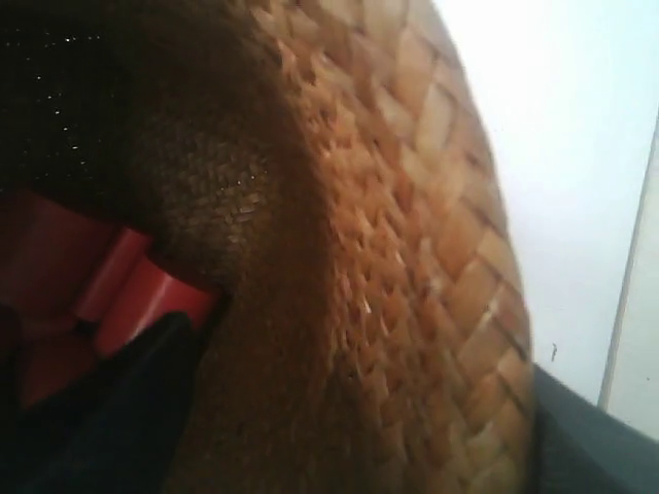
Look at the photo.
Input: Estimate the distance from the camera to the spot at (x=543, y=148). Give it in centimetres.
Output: The spot at (x=543, y=148) sits about 40.1 cm away.
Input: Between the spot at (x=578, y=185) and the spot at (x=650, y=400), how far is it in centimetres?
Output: Somewhere around 18.2 cm.
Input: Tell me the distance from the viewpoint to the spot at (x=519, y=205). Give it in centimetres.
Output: About 39.0 cm.
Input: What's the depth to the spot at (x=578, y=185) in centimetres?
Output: 40.7 cm from the camera.
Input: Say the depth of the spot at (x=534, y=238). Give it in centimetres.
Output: It's about 39.2 cm away.
